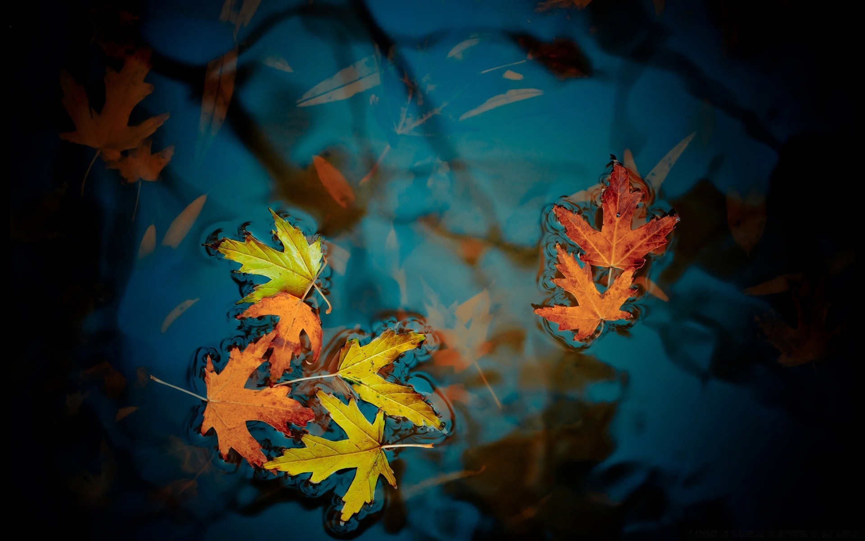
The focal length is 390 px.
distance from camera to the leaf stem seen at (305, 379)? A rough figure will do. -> The leaf stem seen at (305, 379) appears at a camera distance of 25 cm.
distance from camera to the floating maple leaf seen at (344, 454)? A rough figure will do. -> The floating maple leaf seen at (344, 454) appears at a camera distance of 24 cm.
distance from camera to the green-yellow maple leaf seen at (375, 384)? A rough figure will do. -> The green-yellow maple leaf seen at (375, 384) appears at a camera distance of 24 cm.
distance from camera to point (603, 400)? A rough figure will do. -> Point (603, 400) appears at a camera distance of 26 cm.
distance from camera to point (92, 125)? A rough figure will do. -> Point (92, 125) appears at a camera distance of 25 cm.
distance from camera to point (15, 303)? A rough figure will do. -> Point (15, 303) appears at a camera distance of 25 cm.
